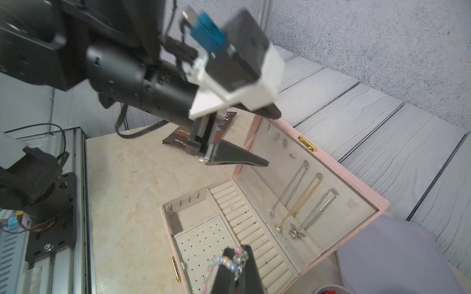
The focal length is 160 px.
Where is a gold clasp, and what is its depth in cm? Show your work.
Position in the image: (301, 138)
Edges: (299, 136), (316, 150)
Span in pixels = √((316 - 299)² + (150 - 136)²) = 22 px
Real span ≈ 3.3 cm
Distance from the camera = focal length · real span / span in pixels = 160 · 3.3 / 22 = 24.0 cm
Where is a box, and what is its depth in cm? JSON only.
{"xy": [216, 217], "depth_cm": 33.3}
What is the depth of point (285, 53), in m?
0.630
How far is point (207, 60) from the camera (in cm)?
10.5
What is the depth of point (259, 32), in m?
0.100
